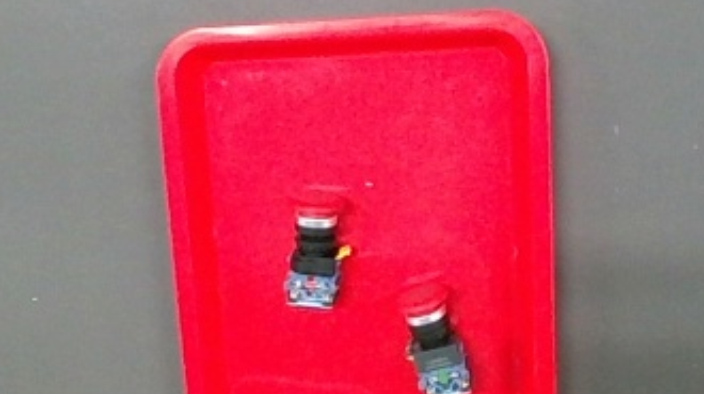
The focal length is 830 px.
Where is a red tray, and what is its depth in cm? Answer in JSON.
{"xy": [414, 118], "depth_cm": 57.9}
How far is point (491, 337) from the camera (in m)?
0.60
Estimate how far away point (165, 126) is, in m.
0.58
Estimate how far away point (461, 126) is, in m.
0.58
